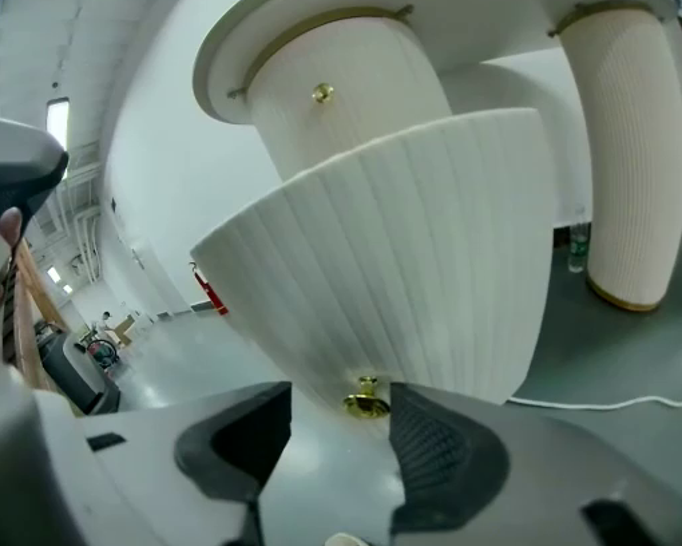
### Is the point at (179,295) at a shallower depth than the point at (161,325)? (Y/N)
Y

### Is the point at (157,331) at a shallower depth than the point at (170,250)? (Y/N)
N

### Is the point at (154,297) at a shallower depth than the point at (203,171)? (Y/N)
N

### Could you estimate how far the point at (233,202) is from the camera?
1.05 meters or so.

